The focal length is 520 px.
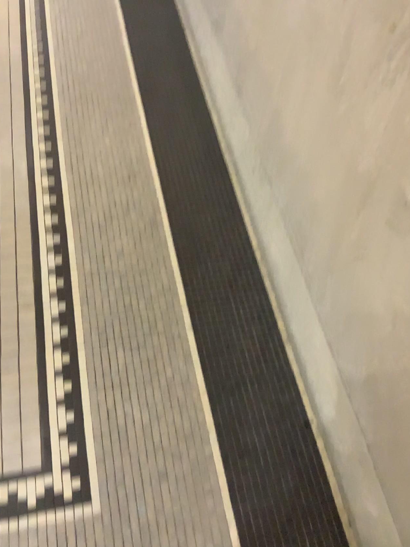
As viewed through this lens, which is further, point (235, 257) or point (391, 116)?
point (235, 257)

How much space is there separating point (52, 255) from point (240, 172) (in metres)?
0.70

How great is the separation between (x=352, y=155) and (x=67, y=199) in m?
0.98

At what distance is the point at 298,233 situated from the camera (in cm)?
138

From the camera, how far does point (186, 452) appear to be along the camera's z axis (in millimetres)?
1303

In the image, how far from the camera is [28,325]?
1422mm

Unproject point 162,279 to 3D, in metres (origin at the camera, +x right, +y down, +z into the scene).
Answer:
(-0.13, 0.02, 1.58)

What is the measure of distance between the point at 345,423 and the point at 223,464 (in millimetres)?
325

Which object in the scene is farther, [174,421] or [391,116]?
[174,421]

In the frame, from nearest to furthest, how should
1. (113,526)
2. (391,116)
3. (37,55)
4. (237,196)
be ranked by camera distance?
(391,116)
(113,526)
(237,196)
(37,55)

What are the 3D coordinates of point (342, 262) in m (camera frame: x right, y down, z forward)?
(0.31, -0.02, 1.16)

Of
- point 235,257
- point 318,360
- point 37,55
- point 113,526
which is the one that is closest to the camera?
point 113,526

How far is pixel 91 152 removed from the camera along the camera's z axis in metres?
1.83

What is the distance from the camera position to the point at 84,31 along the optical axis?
222cm

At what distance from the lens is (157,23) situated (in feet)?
7.68

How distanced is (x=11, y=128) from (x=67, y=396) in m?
1.03

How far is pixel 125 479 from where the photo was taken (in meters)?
1.25

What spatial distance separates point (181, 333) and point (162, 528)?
0.51 meters

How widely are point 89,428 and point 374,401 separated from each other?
2.27ft

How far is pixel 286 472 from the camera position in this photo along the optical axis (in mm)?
1314

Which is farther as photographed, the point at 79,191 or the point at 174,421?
the point at 79,191

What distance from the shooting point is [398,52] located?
901 millimetres

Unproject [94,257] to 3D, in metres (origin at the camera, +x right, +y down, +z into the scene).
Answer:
(-0.34, -0.05, 1.59)
